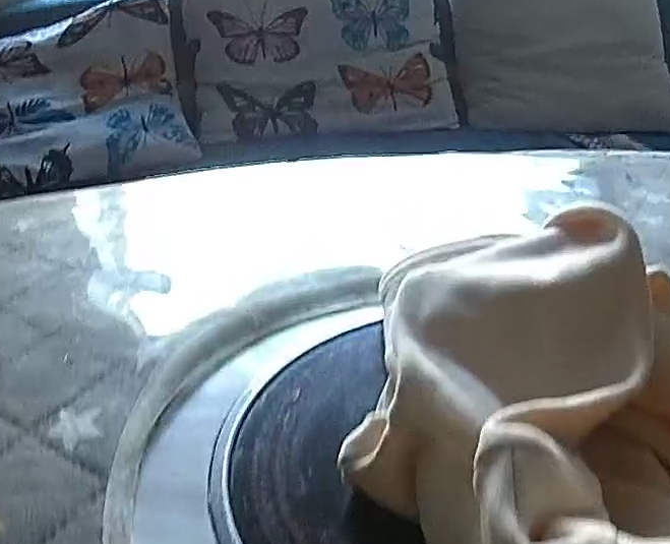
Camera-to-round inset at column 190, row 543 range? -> Maybe 24.5 cm.
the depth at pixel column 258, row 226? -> 47.2 cm.
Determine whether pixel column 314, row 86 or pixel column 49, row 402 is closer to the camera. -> Pixel column 49, row 402 is in front.
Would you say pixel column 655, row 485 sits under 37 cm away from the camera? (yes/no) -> Yes.
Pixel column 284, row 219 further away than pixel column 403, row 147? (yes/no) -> No.
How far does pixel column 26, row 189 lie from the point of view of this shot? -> 144.2 cm.
